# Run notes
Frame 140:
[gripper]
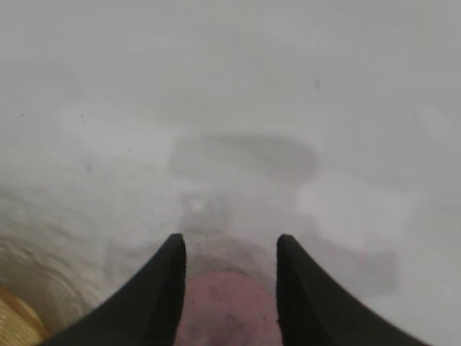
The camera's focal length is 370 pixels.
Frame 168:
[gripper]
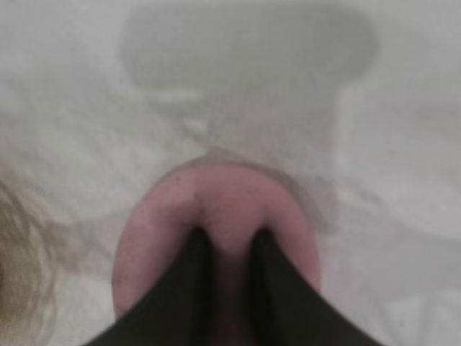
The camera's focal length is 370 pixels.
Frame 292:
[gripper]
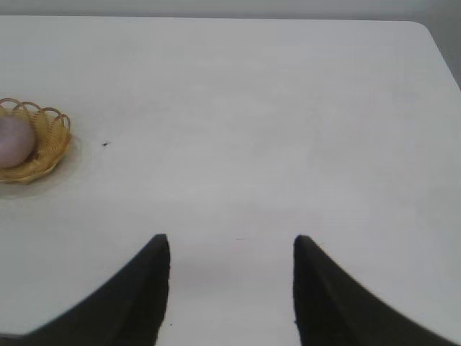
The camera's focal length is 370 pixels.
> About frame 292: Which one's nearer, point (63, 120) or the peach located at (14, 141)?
the peach located at (14, 141)
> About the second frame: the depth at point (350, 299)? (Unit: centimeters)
approximately 19.2 cm
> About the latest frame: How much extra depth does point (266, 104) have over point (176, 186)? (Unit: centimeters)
approximately 8.5 cm
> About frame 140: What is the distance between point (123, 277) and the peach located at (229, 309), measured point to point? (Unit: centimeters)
approximately 6.9 cm
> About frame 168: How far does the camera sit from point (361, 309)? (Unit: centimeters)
approximately 19.1 cm
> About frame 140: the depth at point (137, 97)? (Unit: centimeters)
approximately 24.1 cm
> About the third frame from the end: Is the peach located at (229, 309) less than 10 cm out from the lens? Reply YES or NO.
NO
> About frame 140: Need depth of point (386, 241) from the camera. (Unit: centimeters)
approximately 22.7 cm
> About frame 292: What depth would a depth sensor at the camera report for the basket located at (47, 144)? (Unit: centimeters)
approximately 41.2 cm
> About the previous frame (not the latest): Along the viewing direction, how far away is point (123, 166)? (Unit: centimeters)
approximately 19.5 cm
